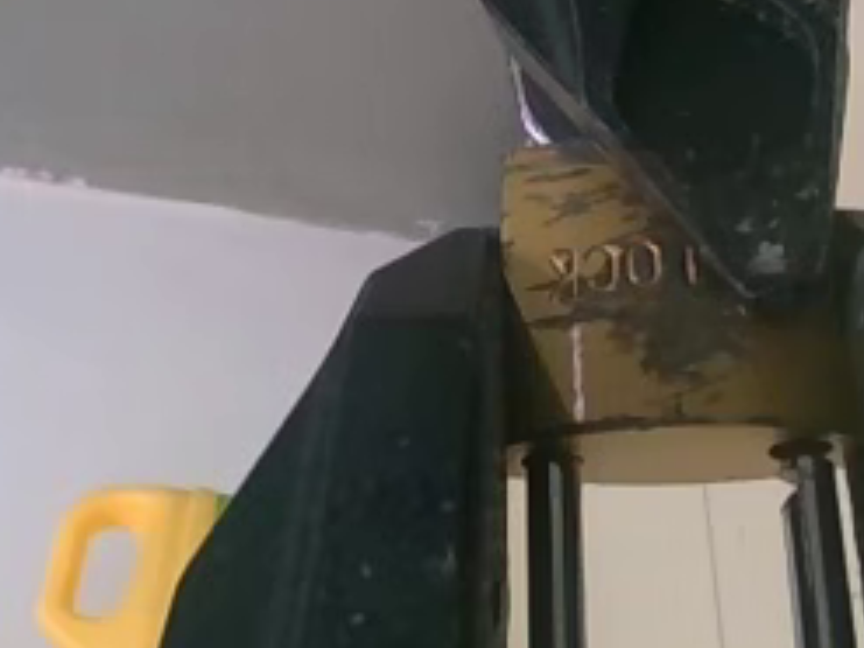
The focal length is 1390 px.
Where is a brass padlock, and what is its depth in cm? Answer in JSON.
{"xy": [662, 380], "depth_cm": 8.9}
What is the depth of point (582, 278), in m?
0.09
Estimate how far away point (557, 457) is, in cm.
9.2
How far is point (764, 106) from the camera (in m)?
0.09
